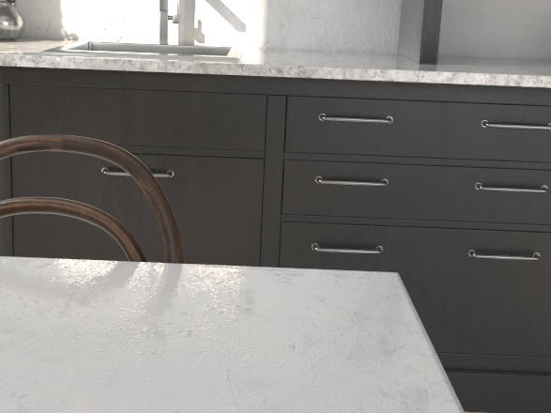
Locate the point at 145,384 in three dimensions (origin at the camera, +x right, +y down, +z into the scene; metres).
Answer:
(-0.12, 0.16, 0.75)

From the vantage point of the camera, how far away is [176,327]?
0.88 meters

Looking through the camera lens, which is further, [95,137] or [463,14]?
[463,14]

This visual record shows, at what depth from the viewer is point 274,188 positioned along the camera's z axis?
2.22m

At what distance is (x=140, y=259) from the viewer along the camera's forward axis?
1.10 m

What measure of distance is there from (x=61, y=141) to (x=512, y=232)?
145 centimetres

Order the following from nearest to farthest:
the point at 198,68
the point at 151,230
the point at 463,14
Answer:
1. the point at 198,68
2. the point at 151,230
3. the point at 463,14

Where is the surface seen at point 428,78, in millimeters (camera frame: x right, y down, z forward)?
(390, -327, 2122)

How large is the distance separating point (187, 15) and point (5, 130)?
0.80m

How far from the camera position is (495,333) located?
233 centimetres

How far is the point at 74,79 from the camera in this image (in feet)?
7.02

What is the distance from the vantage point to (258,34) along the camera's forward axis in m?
2.71

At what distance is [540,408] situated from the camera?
237cm

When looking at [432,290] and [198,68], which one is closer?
[198,68]

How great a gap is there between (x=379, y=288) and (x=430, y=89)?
1.23 meters

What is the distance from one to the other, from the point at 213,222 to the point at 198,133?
25cm

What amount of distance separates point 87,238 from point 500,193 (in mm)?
1116

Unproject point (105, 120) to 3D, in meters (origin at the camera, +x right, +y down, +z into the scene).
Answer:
(-0.45, -0.23, 2.17)

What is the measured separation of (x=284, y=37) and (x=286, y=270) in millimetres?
1765

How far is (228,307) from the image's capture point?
94 cm

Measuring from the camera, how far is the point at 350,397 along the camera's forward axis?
746 mm

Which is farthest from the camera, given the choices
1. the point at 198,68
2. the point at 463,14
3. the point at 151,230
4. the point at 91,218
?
the point at 463,14

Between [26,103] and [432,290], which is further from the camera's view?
[432,290]
